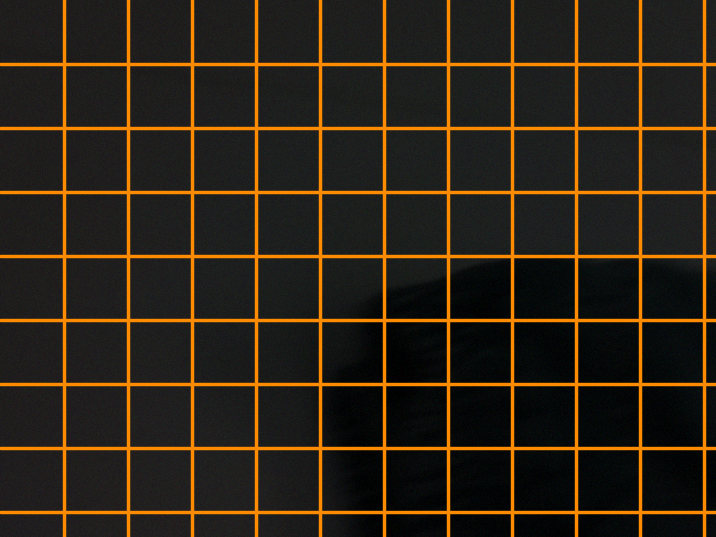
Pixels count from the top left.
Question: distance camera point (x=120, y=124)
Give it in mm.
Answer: approximately 332 mm

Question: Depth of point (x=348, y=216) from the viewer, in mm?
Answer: approximately 339 mm

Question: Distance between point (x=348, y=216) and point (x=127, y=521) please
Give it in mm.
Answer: approximately 160 mm

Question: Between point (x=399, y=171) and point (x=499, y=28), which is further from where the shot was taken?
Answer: point (x=499, y=28)

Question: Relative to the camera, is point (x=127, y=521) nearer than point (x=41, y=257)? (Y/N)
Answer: Y

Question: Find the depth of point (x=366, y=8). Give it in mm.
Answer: approximately 471 mm

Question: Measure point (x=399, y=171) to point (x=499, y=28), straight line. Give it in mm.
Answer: approximately 192 mm

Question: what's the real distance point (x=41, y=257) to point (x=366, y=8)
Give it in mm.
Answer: approximately 274 mm

